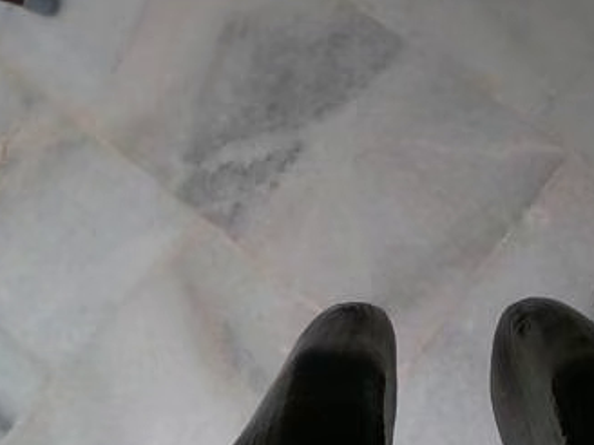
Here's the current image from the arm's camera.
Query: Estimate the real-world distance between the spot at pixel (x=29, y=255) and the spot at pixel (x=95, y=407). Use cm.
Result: They're about 18.1cm apart.
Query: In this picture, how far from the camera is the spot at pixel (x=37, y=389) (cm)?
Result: Around 81.3cm.
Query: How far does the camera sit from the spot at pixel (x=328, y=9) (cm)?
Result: Estimated at 72.5cm.
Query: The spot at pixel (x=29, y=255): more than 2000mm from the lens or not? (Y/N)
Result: N
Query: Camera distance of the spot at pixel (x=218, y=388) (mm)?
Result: 733mm or so.
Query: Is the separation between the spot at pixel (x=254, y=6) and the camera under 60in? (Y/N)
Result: Y
